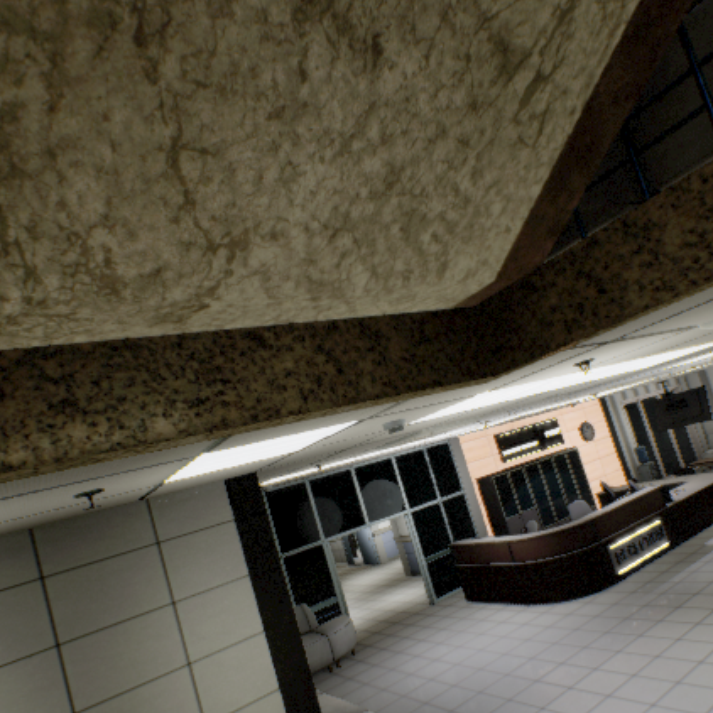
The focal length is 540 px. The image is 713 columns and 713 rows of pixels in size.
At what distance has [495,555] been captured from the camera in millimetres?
9533

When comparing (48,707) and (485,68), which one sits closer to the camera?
(485,68)

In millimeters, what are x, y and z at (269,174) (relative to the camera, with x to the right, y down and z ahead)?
(-195, -398, 1290)

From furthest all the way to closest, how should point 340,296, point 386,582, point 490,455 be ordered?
point 386,582 → point 490,455 → point 340,296

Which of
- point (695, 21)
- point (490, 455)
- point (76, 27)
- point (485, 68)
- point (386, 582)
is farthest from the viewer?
point (386, 582)

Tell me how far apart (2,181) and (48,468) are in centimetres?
70

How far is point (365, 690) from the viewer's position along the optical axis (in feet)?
24.0

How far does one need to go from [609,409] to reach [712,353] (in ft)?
26.7

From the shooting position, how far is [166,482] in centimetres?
343

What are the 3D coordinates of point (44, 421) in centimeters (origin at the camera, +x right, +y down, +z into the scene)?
(-77, 17, 134)

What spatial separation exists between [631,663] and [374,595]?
8.33m

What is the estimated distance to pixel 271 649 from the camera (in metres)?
4.28

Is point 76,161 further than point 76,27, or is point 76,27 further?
point 76,161

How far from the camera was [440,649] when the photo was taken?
319 inches

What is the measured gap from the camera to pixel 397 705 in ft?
21.4

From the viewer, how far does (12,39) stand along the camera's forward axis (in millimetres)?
925

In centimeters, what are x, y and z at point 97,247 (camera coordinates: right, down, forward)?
(-55, -22, 119)

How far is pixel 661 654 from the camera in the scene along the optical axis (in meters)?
5.88

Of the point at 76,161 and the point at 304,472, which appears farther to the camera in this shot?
the point at 304,472

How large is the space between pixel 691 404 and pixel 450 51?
48.1ft

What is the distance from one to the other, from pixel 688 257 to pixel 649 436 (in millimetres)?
17747

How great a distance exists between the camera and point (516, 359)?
6.90 feet

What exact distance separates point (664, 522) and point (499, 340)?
1011 centimetres
